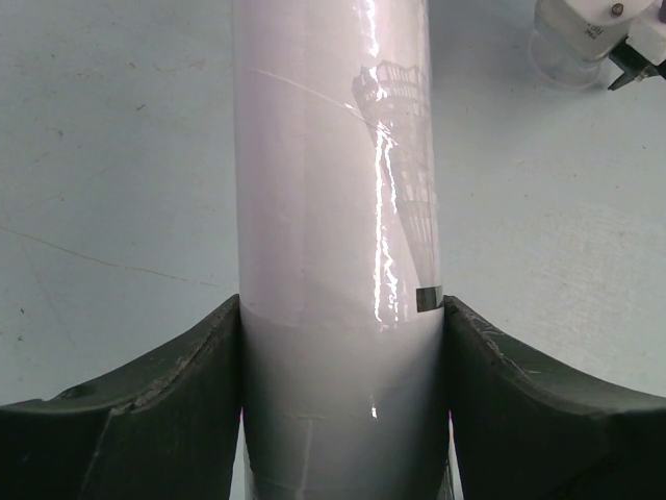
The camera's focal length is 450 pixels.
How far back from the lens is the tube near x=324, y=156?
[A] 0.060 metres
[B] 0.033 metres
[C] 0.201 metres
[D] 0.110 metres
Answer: D
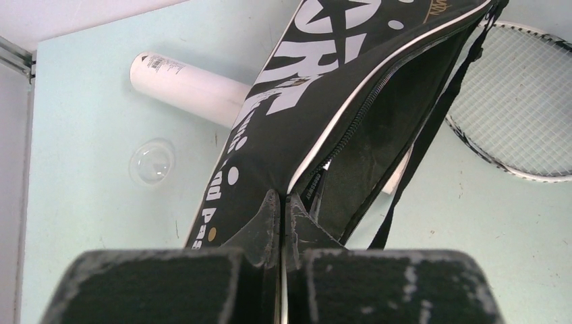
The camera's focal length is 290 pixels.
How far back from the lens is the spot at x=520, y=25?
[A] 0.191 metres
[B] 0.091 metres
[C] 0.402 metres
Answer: C
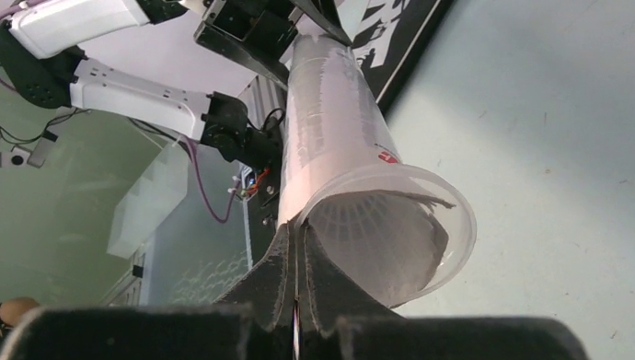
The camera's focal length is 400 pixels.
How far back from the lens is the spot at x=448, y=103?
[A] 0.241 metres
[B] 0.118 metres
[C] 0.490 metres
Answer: C
